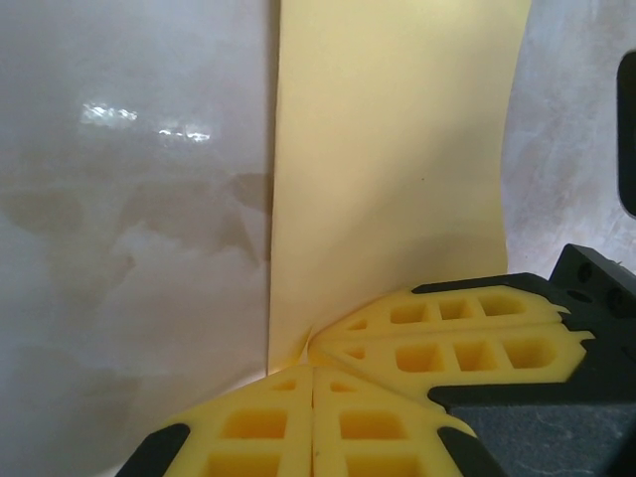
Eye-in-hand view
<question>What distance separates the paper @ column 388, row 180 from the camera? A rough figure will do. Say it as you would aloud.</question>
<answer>Ten centimetres.</answer>
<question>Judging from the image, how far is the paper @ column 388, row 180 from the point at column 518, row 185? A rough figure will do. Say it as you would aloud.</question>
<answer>Eight centimetres.</answer>
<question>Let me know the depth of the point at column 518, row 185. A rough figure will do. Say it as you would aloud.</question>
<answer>Sixteen centimetres.</answer>
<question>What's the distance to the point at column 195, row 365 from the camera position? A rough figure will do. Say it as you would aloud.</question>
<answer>Nine centimetres.</answer>
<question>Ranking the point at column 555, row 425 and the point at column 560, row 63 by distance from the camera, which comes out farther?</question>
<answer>The point at column 560, row 63.</answer>
